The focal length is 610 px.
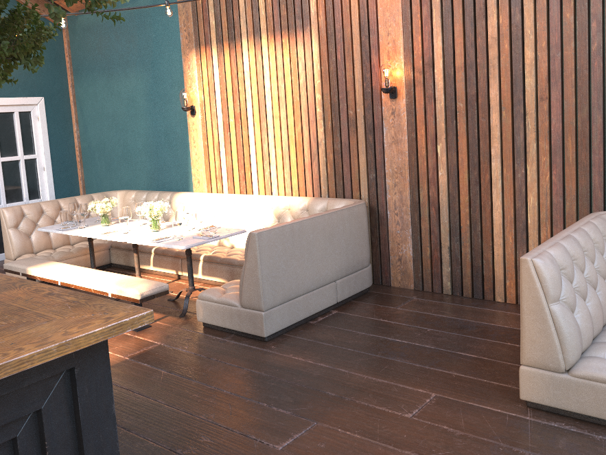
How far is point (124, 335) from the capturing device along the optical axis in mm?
5035

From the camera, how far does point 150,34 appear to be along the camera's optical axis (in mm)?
7551

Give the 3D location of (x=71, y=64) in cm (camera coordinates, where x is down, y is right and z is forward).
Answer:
(-239, -341, 874)

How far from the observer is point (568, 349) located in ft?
10.7

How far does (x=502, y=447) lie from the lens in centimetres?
310

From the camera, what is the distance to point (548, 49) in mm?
4662

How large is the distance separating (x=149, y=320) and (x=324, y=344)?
2.44 metres

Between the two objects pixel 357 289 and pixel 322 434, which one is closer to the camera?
pixel 322 434

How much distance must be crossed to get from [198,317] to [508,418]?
2.62 meters

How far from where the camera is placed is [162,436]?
3393mm

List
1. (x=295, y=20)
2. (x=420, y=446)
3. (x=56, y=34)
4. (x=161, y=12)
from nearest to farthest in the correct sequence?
(x=56, y=34) → (x=420, y=446) → (x=295, y=20) → (x=161, y=12)

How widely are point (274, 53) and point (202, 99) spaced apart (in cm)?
124

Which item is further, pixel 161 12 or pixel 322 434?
pixel 161 12

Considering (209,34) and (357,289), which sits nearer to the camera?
(357,289)

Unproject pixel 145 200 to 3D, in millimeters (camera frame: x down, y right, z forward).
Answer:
(-351, -2043, 7799)

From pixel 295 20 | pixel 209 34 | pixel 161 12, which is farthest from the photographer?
pixel 161 12

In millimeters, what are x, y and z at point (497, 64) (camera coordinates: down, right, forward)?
(-1319, 1577, 4902)

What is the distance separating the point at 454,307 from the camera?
522cm

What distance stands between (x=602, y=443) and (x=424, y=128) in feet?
9.99

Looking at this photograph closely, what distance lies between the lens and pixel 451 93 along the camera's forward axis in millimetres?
5183

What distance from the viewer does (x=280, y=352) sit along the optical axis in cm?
447

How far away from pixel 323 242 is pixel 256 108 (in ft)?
7.02

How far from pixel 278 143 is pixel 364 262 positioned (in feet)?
5.53
